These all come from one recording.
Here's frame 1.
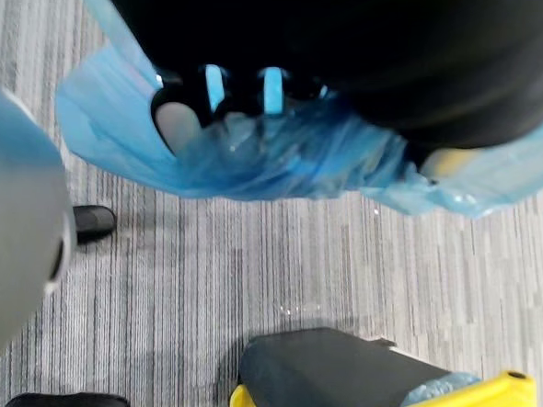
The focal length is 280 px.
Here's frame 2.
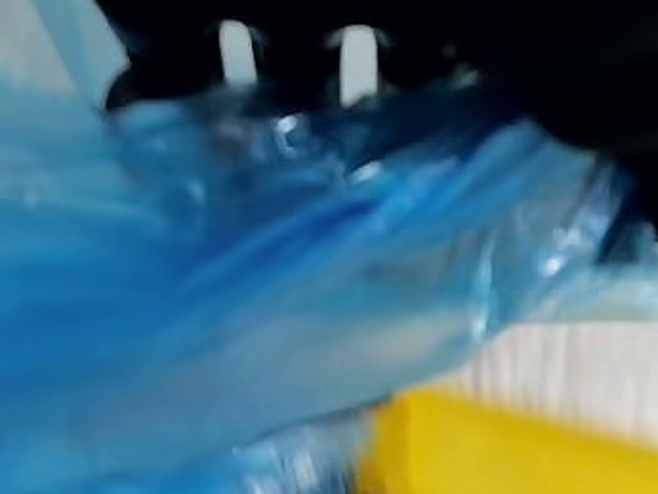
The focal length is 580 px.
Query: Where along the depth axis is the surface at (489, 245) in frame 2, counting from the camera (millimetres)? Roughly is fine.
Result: 105 mm
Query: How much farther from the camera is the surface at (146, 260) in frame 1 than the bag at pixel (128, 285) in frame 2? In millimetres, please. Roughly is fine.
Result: 411 mm
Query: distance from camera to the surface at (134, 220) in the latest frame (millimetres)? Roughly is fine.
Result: 125 mm
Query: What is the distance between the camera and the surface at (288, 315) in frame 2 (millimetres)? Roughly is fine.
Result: 106 mm
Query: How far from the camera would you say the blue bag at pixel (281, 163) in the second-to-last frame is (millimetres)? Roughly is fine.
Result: 90 mm
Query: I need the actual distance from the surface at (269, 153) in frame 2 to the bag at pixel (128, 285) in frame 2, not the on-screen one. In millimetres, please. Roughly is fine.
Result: 54 mm
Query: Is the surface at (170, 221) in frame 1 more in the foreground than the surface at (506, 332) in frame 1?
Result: yes
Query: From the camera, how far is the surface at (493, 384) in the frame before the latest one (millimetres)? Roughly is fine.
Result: 296 mm
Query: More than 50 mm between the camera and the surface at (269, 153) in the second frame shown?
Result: yes
